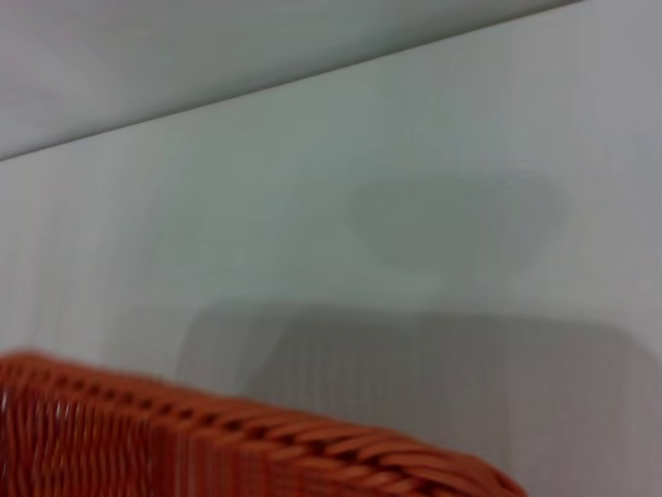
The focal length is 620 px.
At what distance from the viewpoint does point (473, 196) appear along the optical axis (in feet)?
1.079

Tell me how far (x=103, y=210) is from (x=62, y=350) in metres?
0.114

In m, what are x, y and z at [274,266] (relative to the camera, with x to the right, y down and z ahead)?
(-0.040, 0.010, 0.391)

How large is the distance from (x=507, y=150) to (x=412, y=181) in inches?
2.17

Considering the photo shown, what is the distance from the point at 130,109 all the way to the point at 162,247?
13.1 centimetres

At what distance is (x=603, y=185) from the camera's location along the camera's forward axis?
0.960ft

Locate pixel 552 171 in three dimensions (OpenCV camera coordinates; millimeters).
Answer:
(105, -38, 308)

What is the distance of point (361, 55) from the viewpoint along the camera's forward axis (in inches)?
15.78

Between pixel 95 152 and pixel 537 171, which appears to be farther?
pixel 95 152

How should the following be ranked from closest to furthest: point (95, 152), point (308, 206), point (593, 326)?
point (593, 326) < point (308, 206) < point (95, 152)

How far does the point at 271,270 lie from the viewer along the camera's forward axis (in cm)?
39.1

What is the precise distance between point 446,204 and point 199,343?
18.6 centimetres

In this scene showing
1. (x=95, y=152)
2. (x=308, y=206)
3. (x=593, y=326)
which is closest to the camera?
(x=593, y=326)

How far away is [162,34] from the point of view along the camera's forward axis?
0.408 metres

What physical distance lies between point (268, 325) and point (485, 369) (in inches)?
5.48

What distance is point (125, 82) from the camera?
0.472 metres

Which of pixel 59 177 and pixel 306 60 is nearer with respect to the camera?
pixel 306 60

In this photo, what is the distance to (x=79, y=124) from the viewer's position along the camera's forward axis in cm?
55.2

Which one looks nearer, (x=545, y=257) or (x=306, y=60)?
(x=545, y=257)

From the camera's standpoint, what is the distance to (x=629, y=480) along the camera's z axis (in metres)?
0.257

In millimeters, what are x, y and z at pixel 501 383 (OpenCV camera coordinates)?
(76, 63, 295)

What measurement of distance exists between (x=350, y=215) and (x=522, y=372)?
135 millimetres

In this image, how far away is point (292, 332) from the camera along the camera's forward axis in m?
0.370
